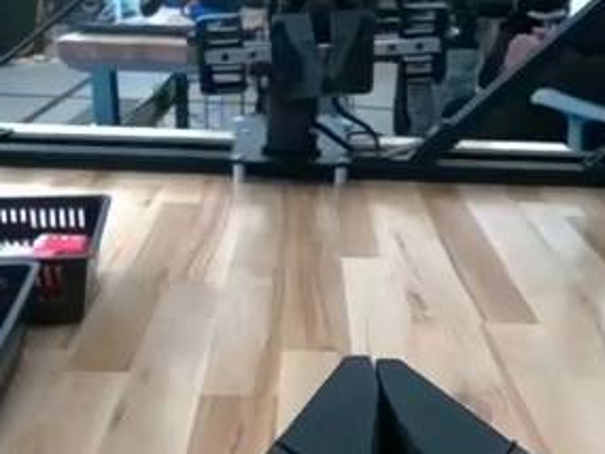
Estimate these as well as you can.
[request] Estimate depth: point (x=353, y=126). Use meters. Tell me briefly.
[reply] Roughly 0.742 m.
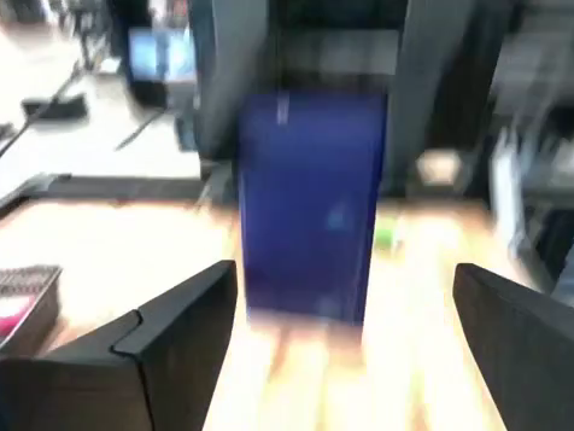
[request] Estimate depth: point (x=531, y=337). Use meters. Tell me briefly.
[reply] Roughly 0.072 m.
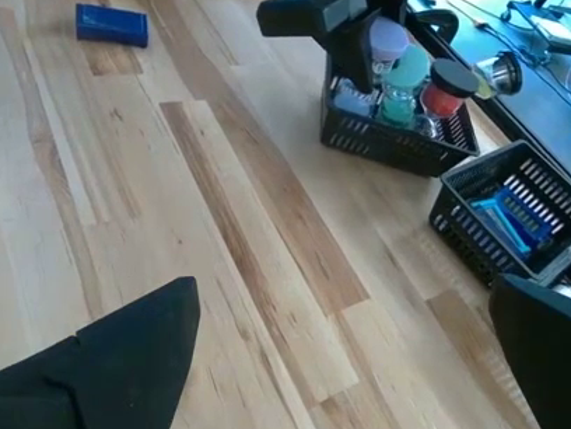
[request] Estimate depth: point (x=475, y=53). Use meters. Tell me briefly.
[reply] Roughly 2.687 m.
